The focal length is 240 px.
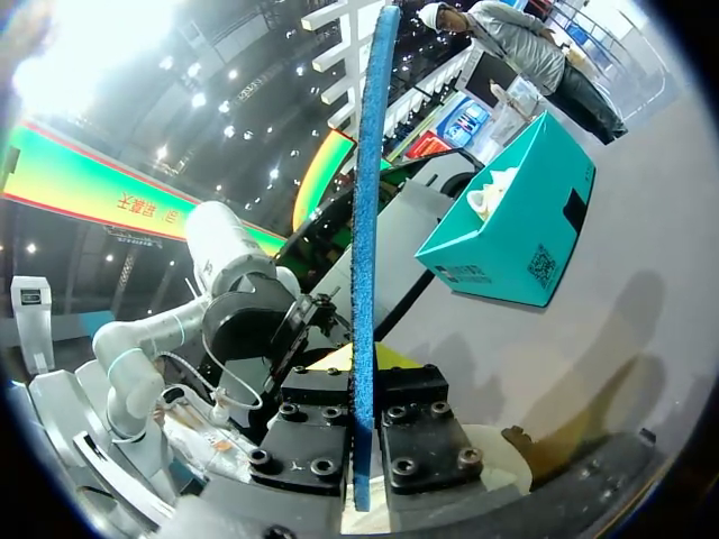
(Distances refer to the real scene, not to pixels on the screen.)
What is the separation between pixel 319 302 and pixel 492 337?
0.266m

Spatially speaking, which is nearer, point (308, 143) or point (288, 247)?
point (288, 247)

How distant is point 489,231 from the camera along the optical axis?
9.36 inches

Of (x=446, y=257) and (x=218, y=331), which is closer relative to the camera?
(x=218, y=331)

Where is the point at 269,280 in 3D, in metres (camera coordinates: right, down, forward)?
(-0.107, 0.024, 0.258)

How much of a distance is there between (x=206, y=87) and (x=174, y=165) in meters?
1.947

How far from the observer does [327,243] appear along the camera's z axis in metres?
2.807

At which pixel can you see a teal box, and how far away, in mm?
(506, 225), 238 mm

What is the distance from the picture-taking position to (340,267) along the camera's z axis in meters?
2.513

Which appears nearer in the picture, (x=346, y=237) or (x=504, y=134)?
(x=346, y=237)

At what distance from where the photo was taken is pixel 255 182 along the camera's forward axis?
19.845 feet

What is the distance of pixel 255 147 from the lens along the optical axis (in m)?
5.393

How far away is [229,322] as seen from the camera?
0.170 m

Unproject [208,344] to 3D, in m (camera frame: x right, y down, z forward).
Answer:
(-0.135, 0.075, 0.168)

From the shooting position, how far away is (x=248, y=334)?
0.628ft

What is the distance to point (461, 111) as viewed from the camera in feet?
20.514

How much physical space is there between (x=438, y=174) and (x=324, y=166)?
185.64 inches

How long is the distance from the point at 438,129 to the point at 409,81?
2163mm
